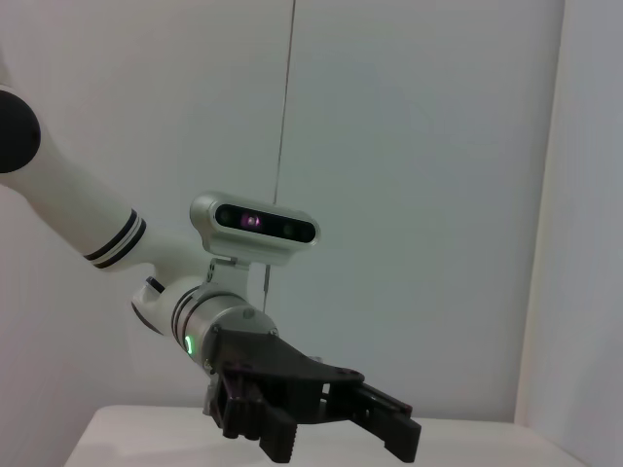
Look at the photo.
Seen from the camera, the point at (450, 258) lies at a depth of 81.5 cm.
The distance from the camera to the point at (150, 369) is 75.5 cm.
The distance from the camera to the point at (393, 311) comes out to 80.4 cm.
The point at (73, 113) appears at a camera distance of 71.9 cm.
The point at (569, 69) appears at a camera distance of 79.4 cm.
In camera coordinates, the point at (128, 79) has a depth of 73.0 cm.
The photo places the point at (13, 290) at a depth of 72.2 cm.
